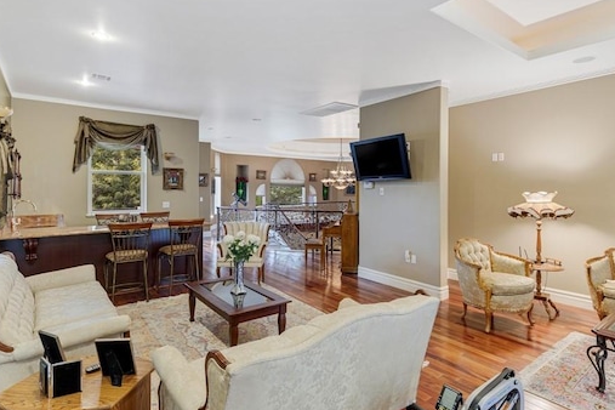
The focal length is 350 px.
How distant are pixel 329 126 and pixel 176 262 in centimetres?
437

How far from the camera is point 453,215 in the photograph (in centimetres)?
563

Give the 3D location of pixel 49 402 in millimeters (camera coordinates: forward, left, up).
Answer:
(1670, 1140, -867)

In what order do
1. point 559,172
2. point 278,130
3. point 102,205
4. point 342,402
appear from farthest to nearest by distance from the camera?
point 278,130 > point 102,205 > point 559,172 > point 342,402

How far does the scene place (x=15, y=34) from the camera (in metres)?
3.31

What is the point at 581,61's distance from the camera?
3.66m

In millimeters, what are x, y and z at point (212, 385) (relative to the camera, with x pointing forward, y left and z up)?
(1438, 366, -700)

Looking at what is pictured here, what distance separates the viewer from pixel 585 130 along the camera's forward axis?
415cm

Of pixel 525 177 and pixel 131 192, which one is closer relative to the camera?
pixel 525 177

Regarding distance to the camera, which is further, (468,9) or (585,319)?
(585,319)

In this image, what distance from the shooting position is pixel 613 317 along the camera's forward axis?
2810 mm

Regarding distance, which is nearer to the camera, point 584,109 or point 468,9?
point 468,9

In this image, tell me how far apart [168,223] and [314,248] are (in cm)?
259

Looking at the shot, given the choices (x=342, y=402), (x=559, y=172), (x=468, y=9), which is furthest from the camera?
(x=559, y=172)

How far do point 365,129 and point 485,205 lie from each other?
2203 millimetres

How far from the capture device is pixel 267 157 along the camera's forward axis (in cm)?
1437

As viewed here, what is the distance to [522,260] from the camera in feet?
12.9

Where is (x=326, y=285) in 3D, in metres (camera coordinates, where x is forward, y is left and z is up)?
(5.41, -0.31, -1.21)

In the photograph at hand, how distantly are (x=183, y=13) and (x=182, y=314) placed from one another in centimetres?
313

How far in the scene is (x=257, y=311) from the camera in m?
3.18

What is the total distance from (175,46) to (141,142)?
3.32 m

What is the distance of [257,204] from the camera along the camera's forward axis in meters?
14.1

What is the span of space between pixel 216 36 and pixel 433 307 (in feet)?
9.69
